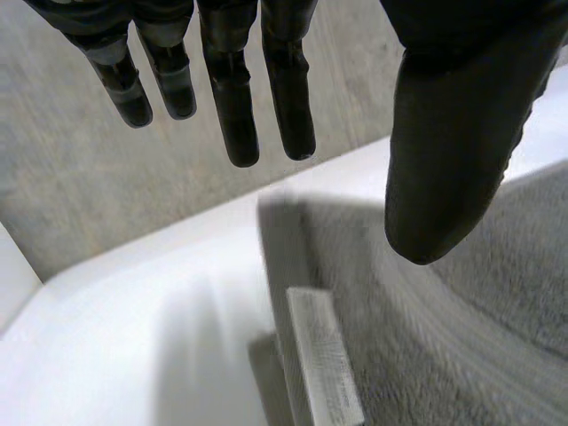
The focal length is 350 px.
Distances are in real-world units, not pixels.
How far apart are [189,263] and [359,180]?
0.251m

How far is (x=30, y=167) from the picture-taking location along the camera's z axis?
1.628ft

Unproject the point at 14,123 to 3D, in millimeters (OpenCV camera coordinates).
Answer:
(-374, -128, 478)

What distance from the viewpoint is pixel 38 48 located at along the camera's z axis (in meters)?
0.465

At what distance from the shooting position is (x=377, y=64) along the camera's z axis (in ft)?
2.022

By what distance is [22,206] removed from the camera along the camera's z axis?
0.505 meters

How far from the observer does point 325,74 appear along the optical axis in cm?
59.3

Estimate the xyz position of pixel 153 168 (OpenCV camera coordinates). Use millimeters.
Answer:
(-207, -75, 547)

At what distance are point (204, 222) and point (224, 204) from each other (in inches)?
2.44

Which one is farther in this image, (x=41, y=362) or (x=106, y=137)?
(x=106, y=137)

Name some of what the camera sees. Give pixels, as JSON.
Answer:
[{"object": "towel", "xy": [461, 337]}]

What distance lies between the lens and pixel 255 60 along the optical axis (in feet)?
1.810

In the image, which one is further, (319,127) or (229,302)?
(319,127)

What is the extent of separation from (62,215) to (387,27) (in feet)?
2.029

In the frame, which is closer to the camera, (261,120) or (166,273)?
(166,273)

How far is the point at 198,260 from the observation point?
1.417 ft

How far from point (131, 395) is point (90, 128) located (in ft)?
1.291

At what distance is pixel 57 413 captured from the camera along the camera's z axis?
0.277 meters
